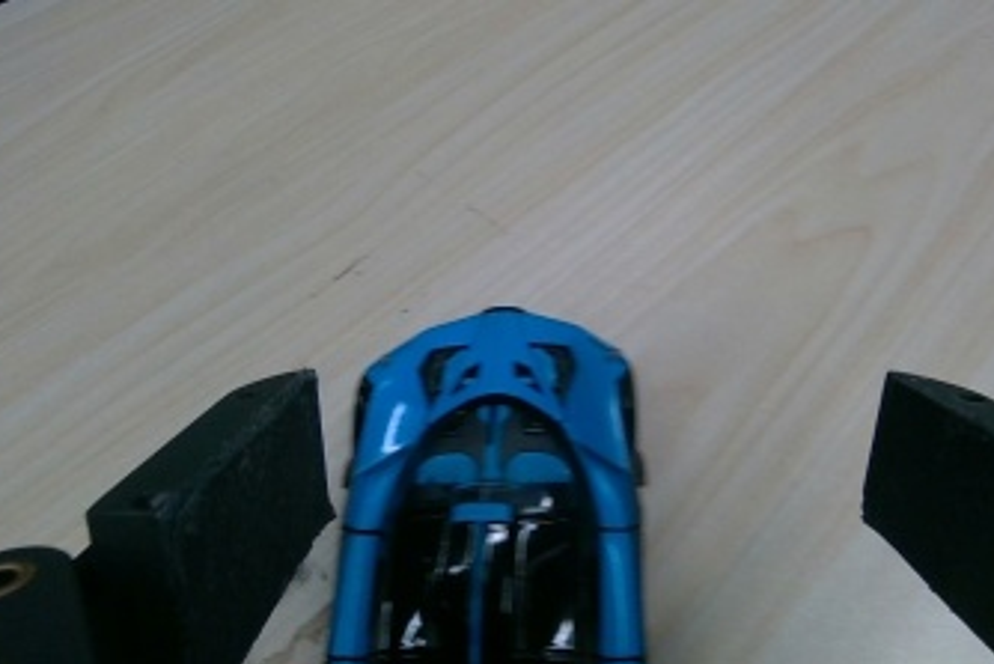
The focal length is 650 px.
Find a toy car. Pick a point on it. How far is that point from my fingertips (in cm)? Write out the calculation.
Where the fingertips would meet: pixel (593, 400), depth ≈ 11.4 cm
Toy car: pixel (489, 608), depth ≈ 11.9 cm
Ahead = object depth - fingertip depth = 11.9 - 11.4 = 0.5 cm
Right of the fingertips ≈ -1.9 cm
Down from the fingertips ≈ 3.9 cm
Straight-line distance = √(ahead² + right² + down²) = √(0.5² + (-1.9)² + 3.9²) = 4.4 cm
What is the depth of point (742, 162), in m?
0.218
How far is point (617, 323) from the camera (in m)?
0.189
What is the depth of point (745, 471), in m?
0.163
